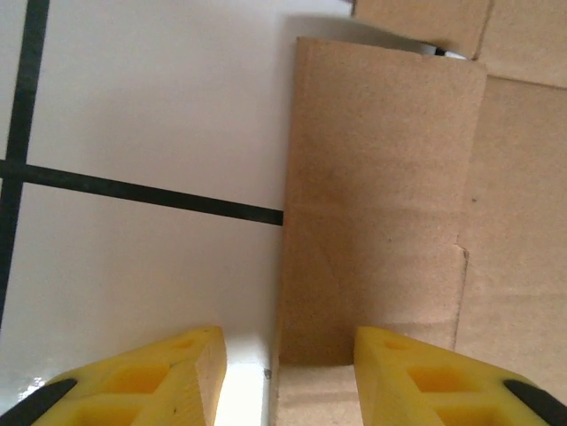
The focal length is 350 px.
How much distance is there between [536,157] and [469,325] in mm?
61

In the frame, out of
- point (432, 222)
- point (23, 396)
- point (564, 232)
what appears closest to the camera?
point (23, 396)

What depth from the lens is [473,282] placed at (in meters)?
0.12

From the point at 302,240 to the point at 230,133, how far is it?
0.108 ft

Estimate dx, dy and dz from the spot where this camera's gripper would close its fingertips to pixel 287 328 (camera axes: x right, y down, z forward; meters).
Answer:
(0.000, -0.004, 0.001)

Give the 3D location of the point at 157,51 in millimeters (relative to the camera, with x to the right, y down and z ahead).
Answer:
(-29, -38, 80)

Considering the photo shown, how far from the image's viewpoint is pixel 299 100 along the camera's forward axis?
0.09 metres

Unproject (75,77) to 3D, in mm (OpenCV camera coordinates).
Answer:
(-45, -30, 76)

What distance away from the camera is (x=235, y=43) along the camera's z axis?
0.279 ft

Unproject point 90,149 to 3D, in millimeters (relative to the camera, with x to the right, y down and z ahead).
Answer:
(-43, -15, 79)

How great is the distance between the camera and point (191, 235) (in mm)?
88

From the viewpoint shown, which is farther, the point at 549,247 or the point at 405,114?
the point at 549,247

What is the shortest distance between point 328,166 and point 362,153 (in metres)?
0.01

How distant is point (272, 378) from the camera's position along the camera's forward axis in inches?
3.89

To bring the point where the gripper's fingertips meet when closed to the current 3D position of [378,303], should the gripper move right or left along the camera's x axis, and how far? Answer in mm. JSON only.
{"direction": "right", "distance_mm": 26}

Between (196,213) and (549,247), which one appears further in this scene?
(549,247)

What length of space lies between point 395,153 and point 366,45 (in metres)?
0.03

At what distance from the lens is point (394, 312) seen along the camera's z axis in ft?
0.34

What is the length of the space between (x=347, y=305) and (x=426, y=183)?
1.64 inches

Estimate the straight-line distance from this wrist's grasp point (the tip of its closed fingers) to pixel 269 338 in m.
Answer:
0.006

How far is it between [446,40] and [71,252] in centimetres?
11.4

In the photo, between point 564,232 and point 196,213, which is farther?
point 564,232

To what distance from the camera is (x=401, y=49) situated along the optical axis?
0.320ft

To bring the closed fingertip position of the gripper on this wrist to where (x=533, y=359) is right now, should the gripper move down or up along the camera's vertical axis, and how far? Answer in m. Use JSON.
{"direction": "down", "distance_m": 0.019}

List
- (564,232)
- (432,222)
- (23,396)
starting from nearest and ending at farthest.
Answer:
(23,396)
(432,222)
(564,232)

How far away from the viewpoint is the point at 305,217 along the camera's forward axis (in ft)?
0.30

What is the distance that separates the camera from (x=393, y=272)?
0.331 feet
